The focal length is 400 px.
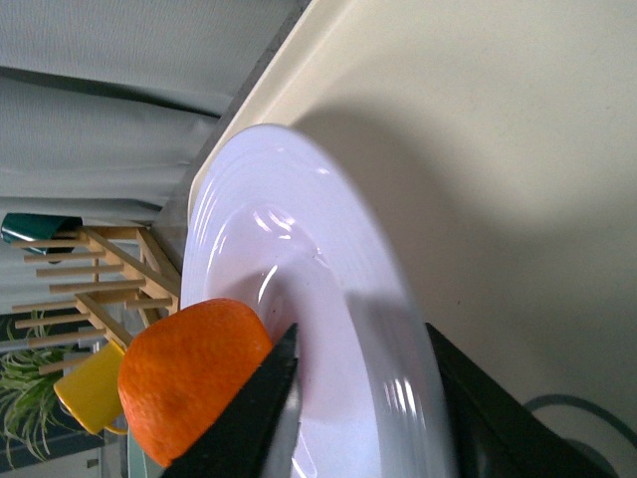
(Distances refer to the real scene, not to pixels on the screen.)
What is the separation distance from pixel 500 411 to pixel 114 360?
0.429 metres

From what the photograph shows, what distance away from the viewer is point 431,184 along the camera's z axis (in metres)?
0.120

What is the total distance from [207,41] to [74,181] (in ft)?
0.718

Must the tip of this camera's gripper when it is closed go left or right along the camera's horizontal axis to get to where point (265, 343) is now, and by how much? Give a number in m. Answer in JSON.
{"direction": "left", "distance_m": 0.031}

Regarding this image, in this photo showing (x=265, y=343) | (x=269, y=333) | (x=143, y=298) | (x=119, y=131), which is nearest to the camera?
(x=265, y=343)

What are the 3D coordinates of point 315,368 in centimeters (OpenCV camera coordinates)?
(-0.2, 5.4, 17.2)

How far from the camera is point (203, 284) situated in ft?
0.774

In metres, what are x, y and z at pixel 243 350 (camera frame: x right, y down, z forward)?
(-0.031, 0.043, 0.161)

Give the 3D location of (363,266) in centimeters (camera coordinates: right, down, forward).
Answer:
(1.1, 0.6, 10.1)

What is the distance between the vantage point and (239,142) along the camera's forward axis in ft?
0.544

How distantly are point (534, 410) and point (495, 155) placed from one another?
0.208ft

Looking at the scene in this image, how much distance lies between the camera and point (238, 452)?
60 mm

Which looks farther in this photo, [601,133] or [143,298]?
[143,298]

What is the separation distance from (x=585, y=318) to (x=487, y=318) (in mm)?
25

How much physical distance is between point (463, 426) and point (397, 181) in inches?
3.11

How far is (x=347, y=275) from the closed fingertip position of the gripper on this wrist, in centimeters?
1.5

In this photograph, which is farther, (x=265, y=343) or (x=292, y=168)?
(x=265, y=343)

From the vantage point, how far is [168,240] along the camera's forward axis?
0.463 m

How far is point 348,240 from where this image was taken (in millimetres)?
107

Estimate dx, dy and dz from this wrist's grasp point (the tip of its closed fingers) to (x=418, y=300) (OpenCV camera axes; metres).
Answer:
(0.023, -0.005, 0.024)

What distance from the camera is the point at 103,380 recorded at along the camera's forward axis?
0.399 m

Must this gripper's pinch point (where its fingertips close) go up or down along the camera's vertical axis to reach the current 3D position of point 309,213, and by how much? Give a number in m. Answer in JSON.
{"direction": "up", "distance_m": 0.032}

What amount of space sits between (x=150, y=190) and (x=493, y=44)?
0.388 meters

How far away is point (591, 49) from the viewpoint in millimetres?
81

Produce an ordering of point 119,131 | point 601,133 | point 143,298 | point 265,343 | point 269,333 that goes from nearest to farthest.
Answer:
point 601,133
point 265,343
point 269,333
point 119,131
point 143,298

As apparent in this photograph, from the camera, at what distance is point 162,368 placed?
0.152 m
